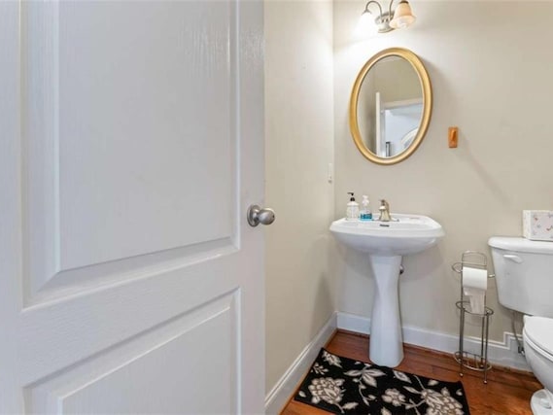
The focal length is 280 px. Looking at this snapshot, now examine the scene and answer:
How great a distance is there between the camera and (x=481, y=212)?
1538 millimetres

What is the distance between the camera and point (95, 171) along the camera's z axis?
43 cm

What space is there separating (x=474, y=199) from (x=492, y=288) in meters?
0.50

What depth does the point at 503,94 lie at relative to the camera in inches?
58.3

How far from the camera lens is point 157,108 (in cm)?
51

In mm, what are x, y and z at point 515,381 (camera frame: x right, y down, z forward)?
(1207, 877, 1391)

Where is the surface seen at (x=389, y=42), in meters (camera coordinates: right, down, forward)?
(0.70, -1.02, 1.73)

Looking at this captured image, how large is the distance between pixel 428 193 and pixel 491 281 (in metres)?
0.58

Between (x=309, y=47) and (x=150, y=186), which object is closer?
(x=150, y=186)

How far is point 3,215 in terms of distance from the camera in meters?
0.34

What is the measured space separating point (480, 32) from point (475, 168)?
29.3 inches

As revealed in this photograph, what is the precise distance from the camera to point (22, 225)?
0.36 m

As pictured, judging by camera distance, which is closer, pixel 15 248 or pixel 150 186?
pixel 15 248

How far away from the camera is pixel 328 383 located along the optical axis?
4.60ft

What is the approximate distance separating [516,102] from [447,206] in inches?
24.9

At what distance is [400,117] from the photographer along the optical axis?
1728mm

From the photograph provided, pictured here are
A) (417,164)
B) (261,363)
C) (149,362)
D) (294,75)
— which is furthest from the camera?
(417,164)

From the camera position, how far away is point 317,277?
1.68 meters

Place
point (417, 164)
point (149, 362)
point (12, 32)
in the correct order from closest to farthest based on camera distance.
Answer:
point (12, 32) → point (149, 362) → point (417, 164)

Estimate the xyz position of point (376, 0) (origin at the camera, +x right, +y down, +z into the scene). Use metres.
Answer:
(0.61, -1.26, 1.71)

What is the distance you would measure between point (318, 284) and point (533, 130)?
140cm

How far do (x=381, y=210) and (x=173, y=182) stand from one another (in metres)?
1.35

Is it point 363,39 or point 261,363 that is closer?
point 261,363
